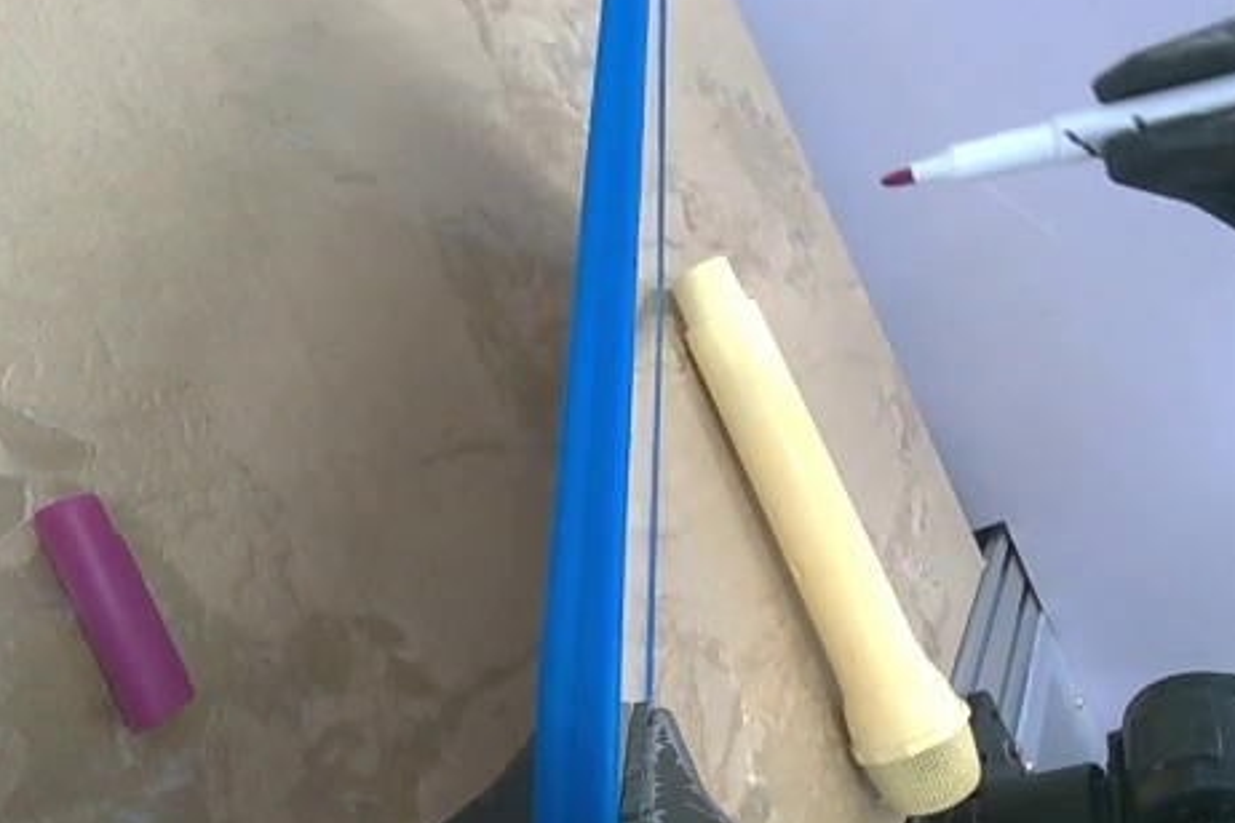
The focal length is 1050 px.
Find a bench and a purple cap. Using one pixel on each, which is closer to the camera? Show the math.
Bench: pixel (204, 239), depth ≈ 23.0 cm
Purple cap: pixel (116, 610), depth ≈ 17.9 cm
Depths: 17.9 < 23.0
Answer: purple cap
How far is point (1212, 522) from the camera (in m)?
0.668
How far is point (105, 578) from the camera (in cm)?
17.8
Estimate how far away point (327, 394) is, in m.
0.246
